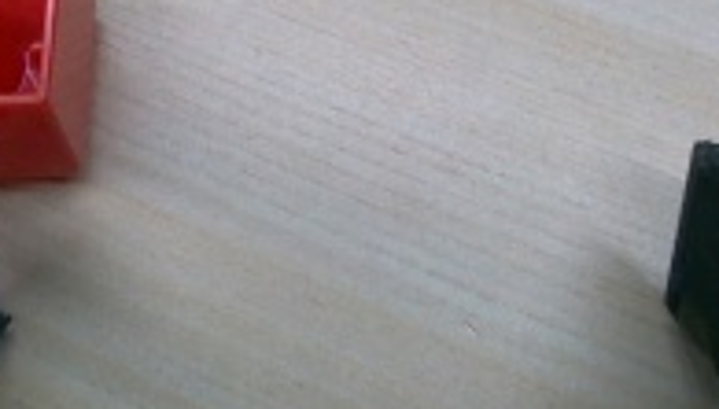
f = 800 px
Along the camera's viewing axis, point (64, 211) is 10 centimetres out.
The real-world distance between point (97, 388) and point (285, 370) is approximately 2 centimetres.
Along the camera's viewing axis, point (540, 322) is 11 centimetres out.
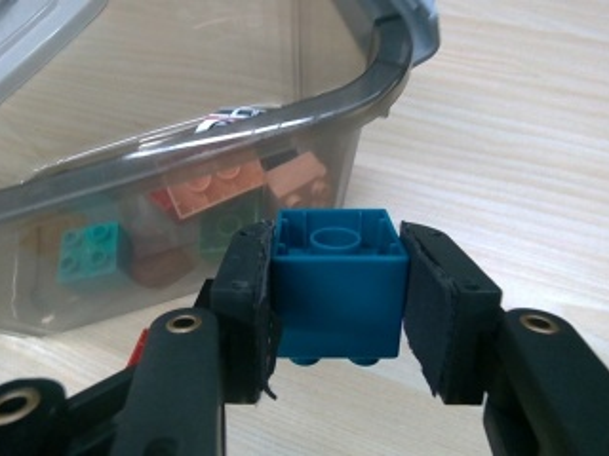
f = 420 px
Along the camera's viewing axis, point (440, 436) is 19 centimetres out.
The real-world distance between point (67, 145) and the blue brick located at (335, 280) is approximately 28 centimetres.
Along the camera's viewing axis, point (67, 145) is 29 centimetres out.
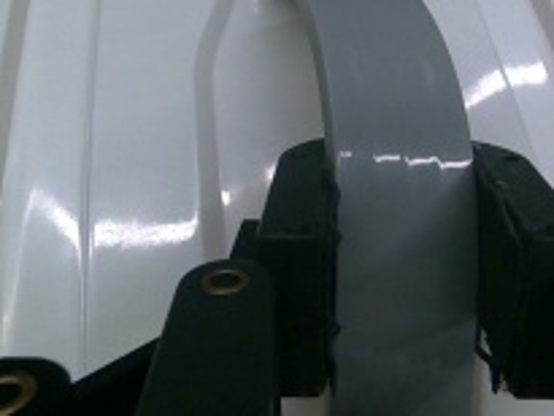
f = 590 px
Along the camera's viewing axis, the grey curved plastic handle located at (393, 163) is 9 centimetres out.
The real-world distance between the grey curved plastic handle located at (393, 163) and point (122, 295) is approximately 11 centimetres.
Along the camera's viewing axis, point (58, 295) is 18 centimetres out.
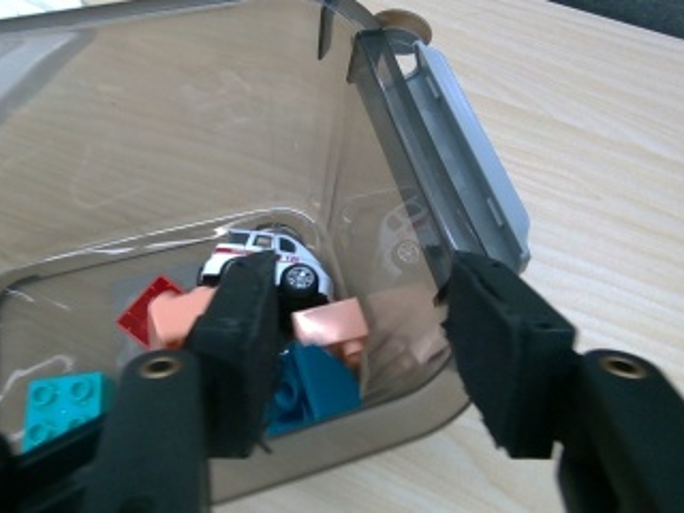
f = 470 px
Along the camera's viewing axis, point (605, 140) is 32 centimetres out.
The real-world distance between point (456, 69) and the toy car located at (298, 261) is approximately 21 centimetres.
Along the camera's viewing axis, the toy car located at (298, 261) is 22 centimetres out.
